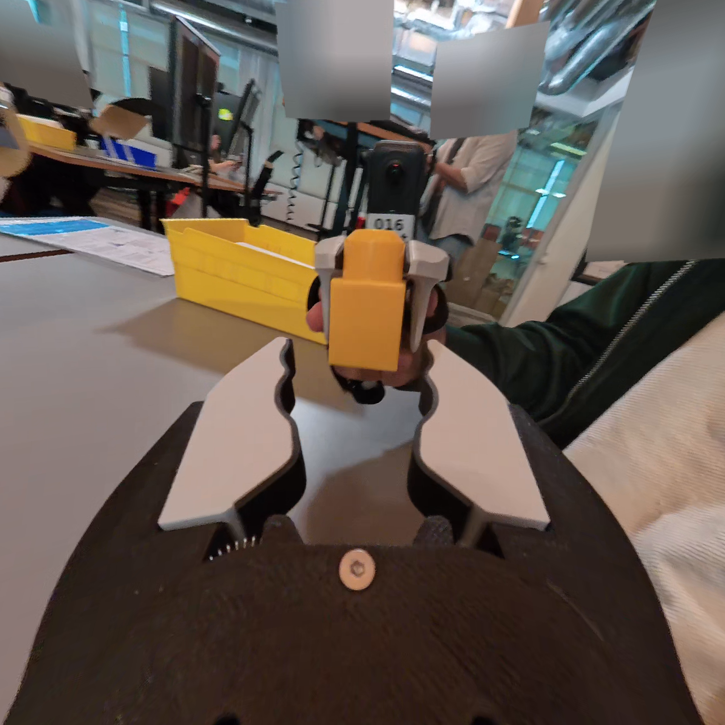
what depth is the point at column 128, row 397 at 24.8 centimeters
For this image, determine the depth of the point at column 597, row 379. 31.3 centimeters
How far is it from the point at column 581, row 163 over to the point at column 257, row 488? 458.9 centimeters
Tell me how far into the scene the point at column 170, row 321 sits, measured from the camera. 37.1 centimeters
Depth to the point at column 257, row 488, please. 6.7 centimeters
